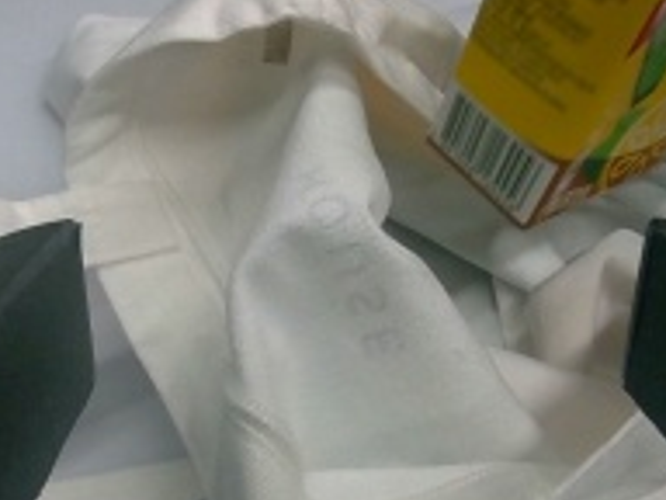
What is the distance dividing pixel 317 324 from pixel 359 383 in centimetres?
1.7

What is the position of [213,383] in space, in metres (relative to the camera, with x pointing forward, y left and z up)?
(0.195, 0.031, -0.035)

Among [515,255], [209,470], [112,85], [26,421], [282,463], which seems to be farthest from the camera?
[515,255]

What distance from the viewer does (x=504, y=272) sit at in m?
0.282

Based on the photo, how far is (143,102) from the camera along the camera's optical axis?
231 mm

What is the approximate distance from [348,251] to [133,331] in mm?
78

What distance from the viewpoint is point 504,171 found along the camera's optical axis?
0.206 metres

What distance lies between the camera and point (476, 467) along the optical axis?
176mm

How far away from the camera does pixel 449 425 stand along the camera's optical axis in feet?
0.585

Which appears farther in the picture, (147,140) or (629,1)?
(147,140)

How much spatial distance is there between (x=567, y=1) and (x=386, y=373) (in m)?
0.093

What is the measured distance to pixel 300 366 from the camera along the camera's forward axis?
0.170m

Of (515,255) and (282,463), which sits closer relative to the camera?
(282,463)

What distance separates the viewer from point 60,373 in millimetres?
96

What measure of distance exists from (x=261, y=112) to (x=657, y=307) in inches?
6.39

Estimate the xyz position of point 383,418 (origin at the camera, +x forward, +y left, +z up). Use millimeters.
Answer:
(176, -12, -40)

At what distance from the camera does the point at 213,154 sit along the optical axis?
0.810 ft
